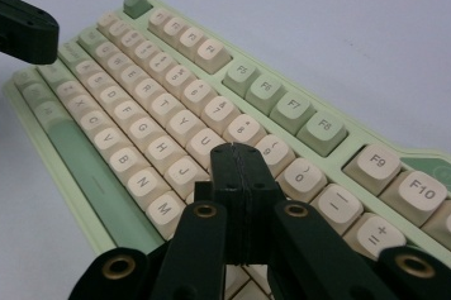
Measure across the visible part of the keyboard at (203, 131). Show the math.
Actual size ≈ 24.6 cm
Endpoints: (19, 115), (441, 153)
Apparent size = √((441 − 19)² + (153 − 115)²) = 424 px
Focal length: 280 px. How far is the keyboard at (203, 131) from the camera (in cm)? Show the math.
Distance = focal length × actual size ÷ apparent size = 280 × 24.6 ÷ 424 = 16.2 cm
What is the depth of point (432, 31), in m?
0.21
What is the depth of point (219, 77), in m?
0.17
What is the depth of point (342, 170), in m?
0.13
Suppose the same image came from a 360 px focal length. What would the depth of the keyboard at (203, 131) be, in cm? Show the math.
Distance = focal length × actual size ÷ apparent size = 360 × 24.6 ÷ 424 = 20.9 cm
